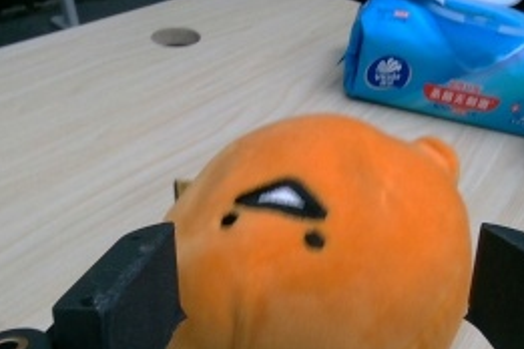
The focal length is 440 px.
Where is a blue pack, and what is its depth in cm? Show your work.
Pixel: (460, 59)
Endpoints: (463, 120), (490, 5)
Span in the image = sqrt((490 - 463)**2 + (120 - 5)**2) = 118 px
Real span ~ 9.8 cm
Distance from the camera = focal length * real span / span in the image = 440 * 9.8 / 118 = 36.5 cm
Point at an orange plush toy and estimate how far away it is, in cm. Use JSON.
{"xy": [318, 215], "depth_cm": 12.8}
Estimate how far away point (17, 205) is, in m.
0.265
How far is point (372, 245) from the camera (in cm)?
12.7
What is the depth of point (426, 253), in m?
0.133
